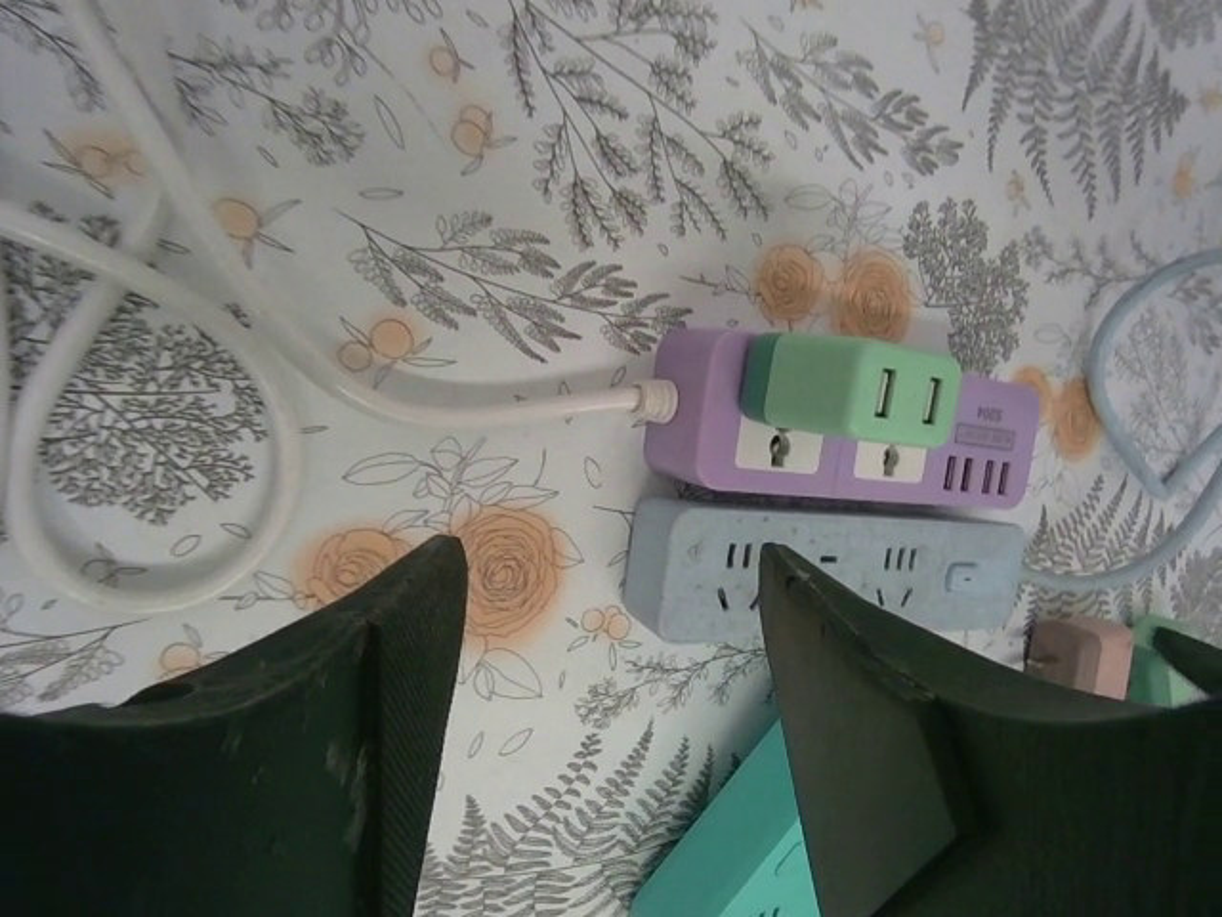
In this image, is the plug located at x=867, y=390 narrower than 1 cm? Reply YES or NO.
NO
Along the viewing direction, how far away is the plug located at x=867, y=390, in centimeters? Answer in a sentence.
The range from the camera to the plug located at x=867, y=390 is 18.7 cm.
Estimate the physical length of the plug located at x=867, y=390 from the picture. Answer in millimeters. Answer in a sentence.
Measured along its longest side, the plug located at x=867, y=390 is about 58 mm.
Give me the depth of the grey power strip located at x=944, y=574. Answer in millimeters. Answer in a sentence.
Along the camera's viewing axis, the grey power strip located at x=944, y=574 is 285 mm out.
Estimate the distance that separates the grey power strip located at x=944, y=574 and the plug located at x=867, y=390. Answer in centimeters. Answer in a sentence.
The segment joining the grey power strip located at x=944, y=574 and the plug located at x=867, y=390 has a length of 13.2 cm.
